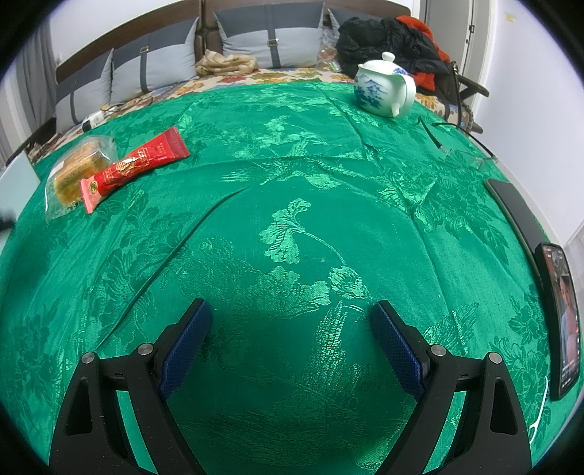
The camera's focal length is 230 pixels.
1. Which is more close to camera, the point at (337, 147) or the point at (370, 184)?
1: the point at (337, 147) 2: the point at (370, 184)
2
2. Which is more close to camera, the point at (253, 363) or the point at (331, 265)?
1: the point at (331, 265) 2: the point at (253, 363)
2
3. Which is more close to camera, the point at (230, 210) or the point at (126, 312)?
1: the point at (230, 210) 2: the point at (126, 312)
2
4. Report the point-to-point distance between the point at (230, 210) and the point at (370, 184).
1: 42 cm 2: 27 cm 3: 18 cm 4: 12 cm
4
